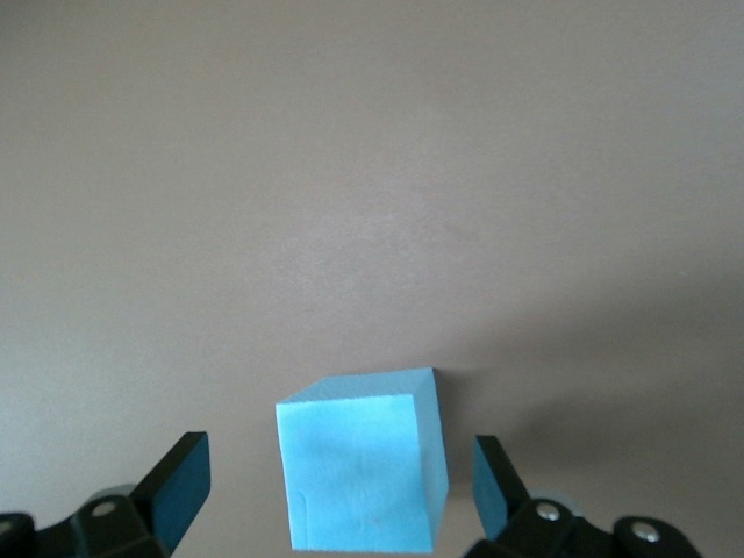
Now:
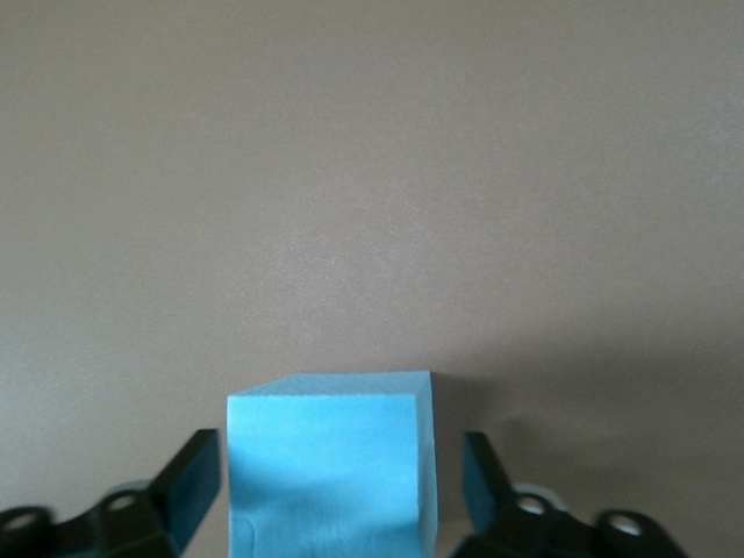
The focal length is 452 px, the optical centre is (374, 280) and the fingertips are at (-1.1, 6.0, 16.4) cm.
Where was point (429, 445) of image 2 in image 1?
[434, 430]
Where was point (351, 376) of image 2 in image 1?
[369, 376]
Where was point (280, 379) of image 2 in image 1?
[313, 383]
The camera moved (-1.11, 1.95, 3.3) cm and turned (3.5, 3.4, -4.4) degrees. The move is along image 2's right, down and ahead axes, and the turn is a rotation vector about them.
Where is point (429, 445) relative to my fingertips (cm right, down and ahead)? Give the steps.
Match in image 1: (434, 430)
Lens distortion: small
Corrected for the turn = (434, 430) rotated by (-3.5, -3.4, 4.4) degrees = (395, 464)
Disparity in x = 395 - 429 = -34 px
Pixels from centre = 395 - 374 = 21 px
Depth = (focal length × move right - pixels from centre × move ahead) / disparity = (452 × (-1.11) - 21 × 3.3) / (-34) = (-501.72 - 69.3) / (-34) = -571.02 / (-34) = 16.8 cm
Right of the camera = (x - centre x) × depth / focal length = (429 - 374) × 16.8 / 452 = 2.0 cm
Down from the camera = (y - centre y) × depth / focal length = (445 - 280) × 16.8 / 452 = 6.1 cm
Offset = (right, down, depth) - fingertips = (2.0, 6.1, 16.8) - (-1.1, 6.0, 16.4) = (3.1, 0.1, 0.4) cm
Would closing now pinch that exact spot? maybe
